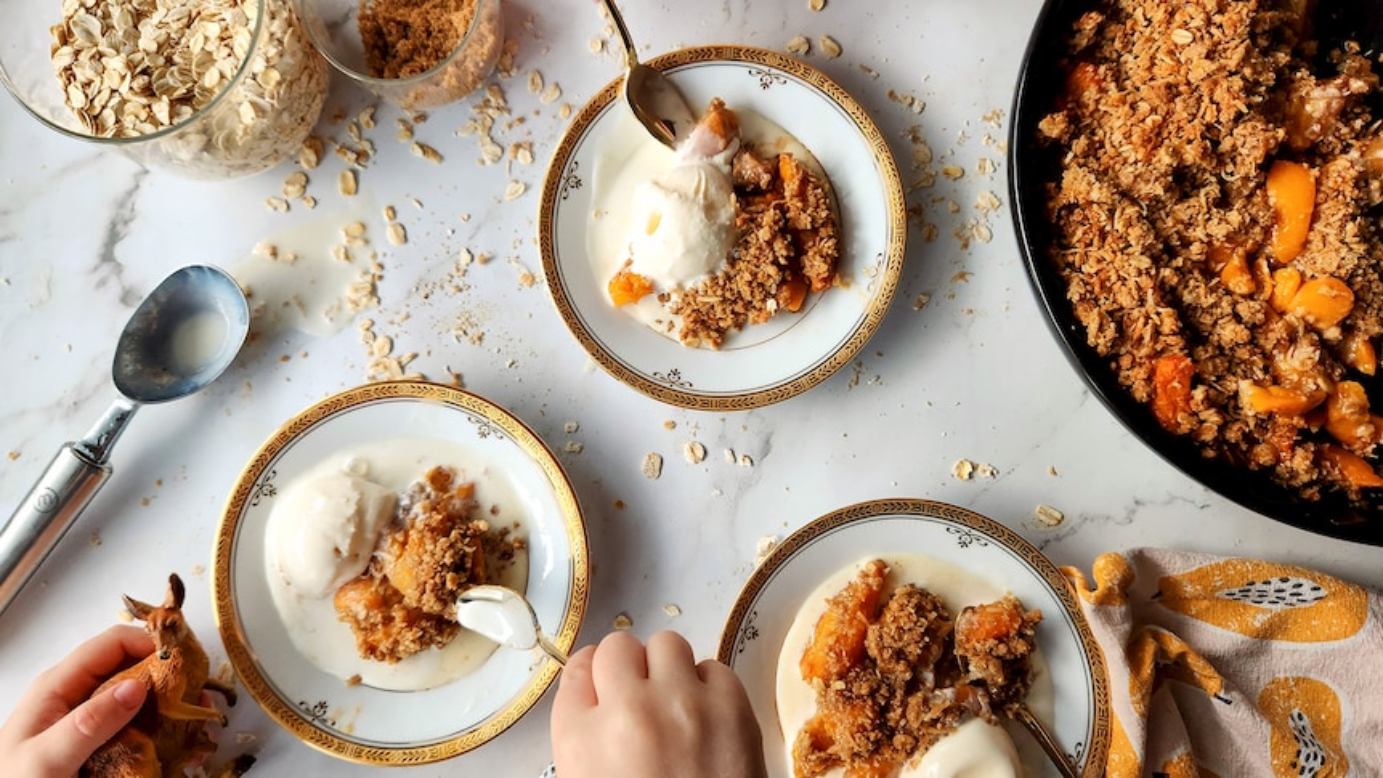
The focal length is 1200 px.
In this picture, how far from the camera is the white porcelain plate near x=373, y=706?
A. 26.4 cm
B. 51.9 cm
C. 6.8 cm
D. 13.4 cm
B
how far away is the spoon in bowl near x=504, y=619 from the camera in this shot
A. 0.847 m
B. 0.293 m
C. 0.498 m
C
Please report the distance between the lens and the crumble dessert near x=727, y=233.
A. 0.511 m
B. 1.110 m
A
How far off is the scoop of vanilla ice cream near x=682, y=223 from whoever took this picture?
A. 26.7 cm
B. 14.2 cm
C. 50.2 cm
C
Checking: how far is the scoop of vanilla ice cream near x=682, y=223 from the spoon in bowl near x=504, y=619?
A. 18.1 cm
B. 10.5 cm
A
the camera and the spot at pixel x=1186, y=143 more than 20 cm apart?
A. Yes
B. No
A
